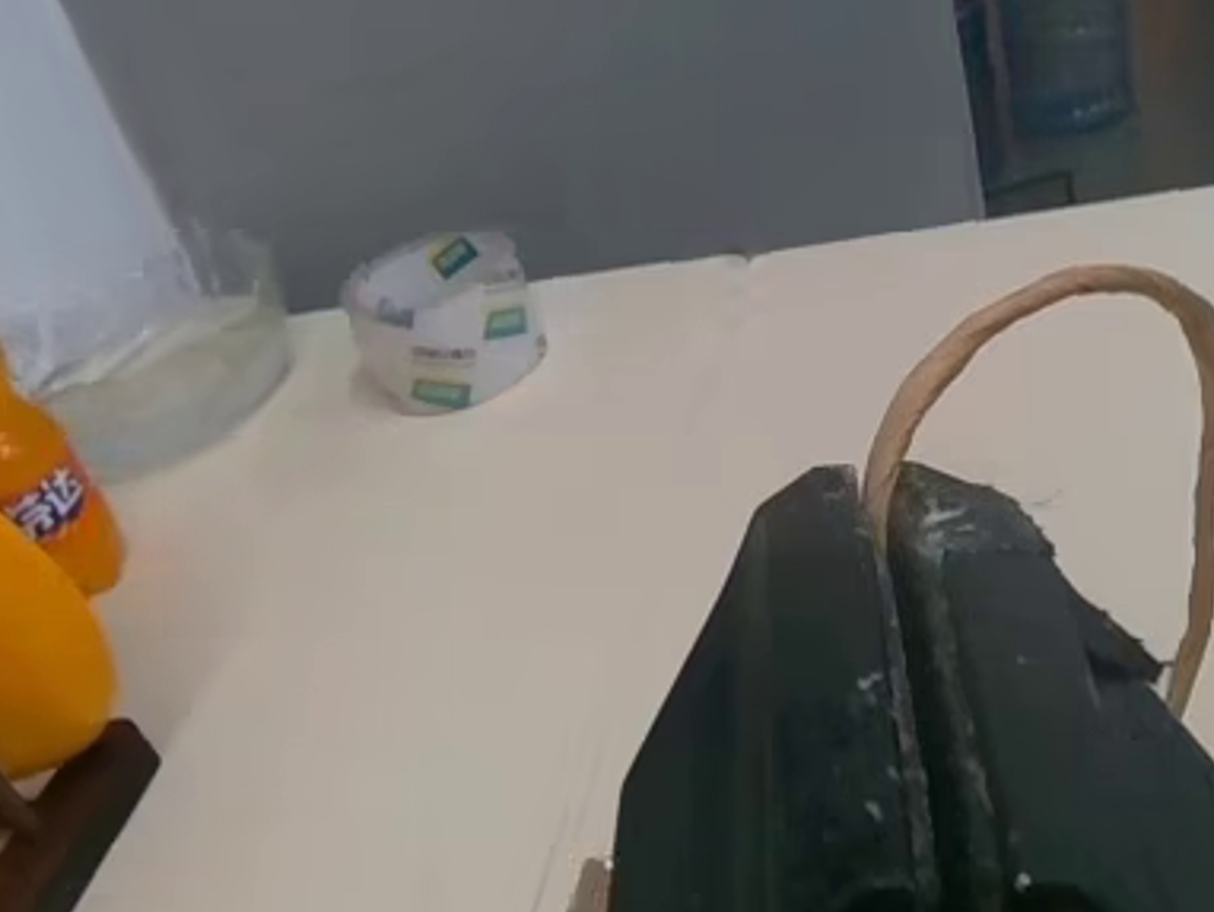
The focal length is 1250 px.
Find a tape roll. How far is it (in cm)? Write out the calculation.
Pixel: (443, 319)
Edge pixels: (359, 351), (528, 295)
Span in the image = √((528 - 359)² + (351 - 295)²) = 178 px
Physical span ≈ 8.6 cm
Depth = focal length × physical span / span in the image = 1250 × 8.6 / 178 = 60.4 cm
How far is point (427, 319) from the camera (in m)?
0.584
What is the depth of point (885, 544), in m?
0.081
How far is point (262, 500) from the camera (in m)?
0.582
